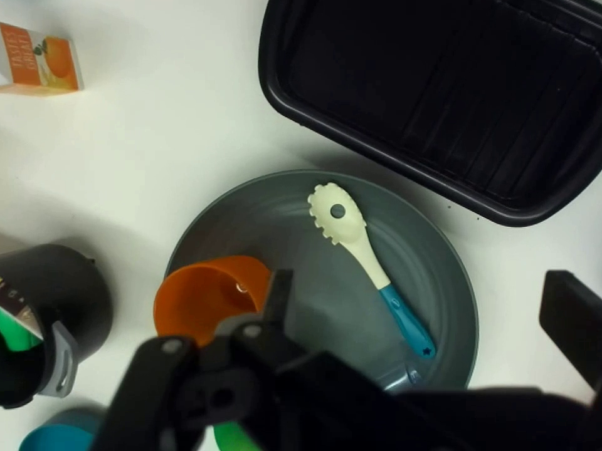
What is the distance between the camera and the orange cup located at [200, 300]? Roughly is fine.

0.37 m.

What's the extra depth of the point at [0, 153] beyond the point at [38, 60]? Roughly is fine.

0.08 m.

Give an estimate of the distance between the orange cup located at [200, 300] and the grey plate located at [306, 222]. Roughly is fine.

0.10 m.

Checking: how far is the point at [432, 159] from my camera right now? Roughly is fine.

0.35 m.

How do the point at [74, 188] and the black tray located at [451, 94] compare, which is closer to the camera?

The black tray located at [451, 94].

